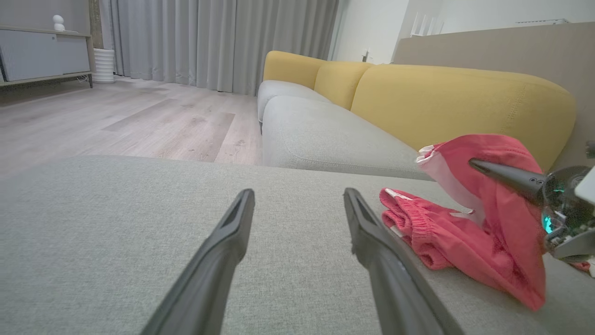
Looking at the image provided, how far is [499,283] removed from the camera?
0.723ft

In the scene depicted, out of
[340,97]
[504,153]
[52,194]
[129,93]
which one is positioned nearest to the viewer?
[504,153]

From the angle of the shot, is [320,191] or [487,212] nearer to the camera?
[487,212]

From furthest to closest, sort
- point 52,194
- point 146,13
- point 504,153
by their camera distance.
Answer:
point 146,13 → point 52,194 → point 504,153

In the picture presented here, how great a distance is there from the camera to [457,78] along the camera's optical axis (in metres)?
0.818

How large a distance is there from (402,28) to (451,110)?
1.224 meters

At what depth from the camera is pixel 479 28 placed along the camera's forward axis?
1310mm

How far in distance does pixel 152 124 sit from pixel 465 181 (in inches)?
71.55

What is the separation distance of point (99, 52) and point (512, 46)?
10.824 ft

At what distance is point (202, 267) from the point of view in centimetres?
6.7

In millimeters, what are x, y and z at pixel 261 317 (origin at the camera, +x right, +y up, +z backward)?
(-27, -107, -172)

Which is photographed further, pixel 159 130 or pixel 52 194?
pixel 159 130

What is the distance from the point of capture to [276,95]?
157.8 centimetres

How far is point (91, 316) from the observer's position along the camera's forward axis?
15.0cm

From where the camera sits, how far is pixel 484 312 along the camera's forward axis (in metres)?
0.210

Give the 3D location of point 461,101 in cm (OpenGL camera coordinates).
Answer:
(56.3, 26.2, -76.3)

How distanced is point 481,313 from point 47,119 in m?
2.094

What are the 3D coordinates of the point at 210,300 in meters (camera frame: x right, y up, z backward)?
(-0.024, -0.033, -0.061)

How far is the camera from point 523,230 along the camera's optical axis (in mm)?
207

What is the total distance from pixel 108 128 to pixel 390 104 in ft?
5.424

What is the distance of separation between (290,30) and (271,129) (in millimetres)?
2807

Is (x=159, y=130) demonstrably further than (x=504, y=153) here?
Yes

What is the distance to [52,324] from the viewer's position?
141mm
